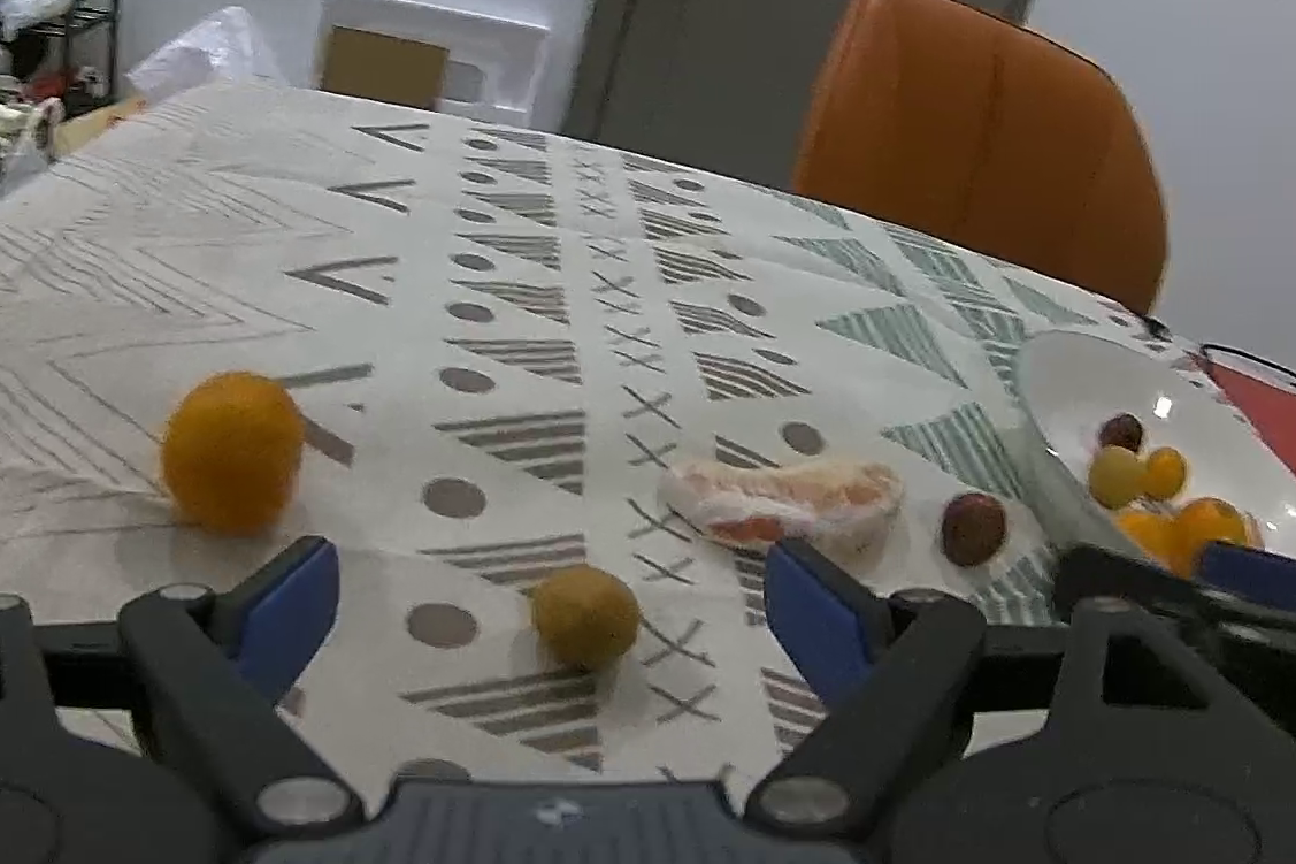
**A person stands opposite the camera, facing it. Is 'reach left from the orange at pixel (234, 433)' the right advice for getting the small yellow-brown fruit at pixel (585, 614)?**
yes

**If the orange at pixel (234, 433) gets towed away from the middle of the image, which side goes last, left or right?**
right

